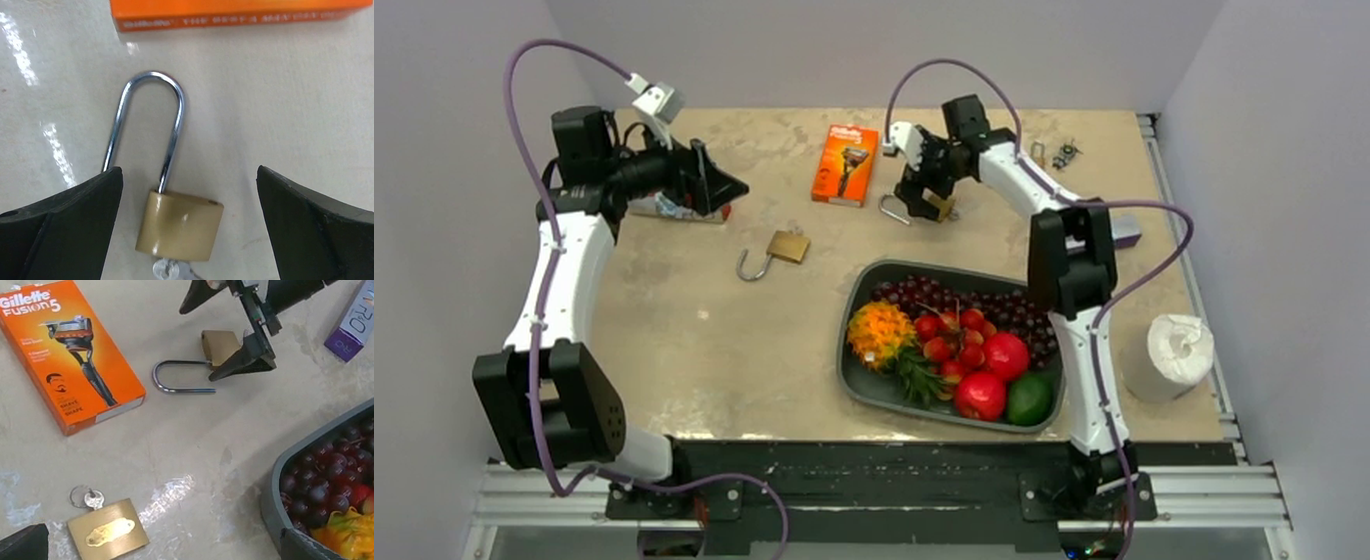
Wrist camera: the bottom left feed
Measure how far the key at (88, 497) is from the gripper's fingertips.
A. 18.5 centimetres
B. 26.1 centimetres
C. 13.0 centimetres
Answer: B.
